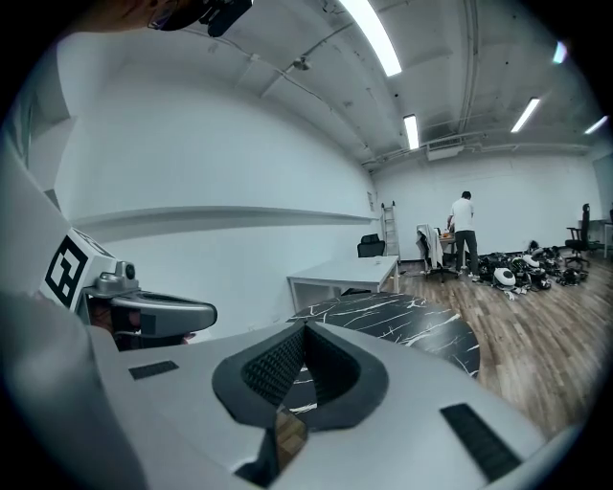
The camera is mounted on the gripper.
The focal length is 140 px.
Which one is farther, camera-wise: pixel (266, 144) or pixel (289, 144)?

Pixel (289, 144) is more distant.

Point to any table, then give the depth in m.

(412, 320), 0.49 m

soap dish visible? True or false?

false

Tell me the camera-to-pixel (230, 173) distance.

Its depth is about 1.09 m.

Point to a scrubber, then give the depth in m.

There isn't a scrubber in this view.

